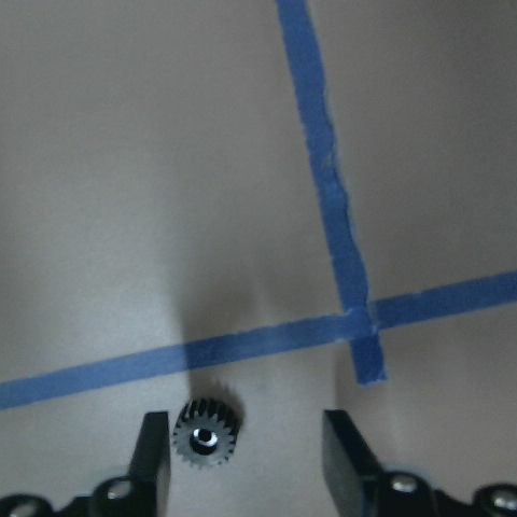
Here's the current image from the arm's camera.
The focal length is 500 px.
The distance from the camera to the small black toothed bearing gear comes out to 0.168 m.
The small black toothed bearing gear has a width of 0.021 m.
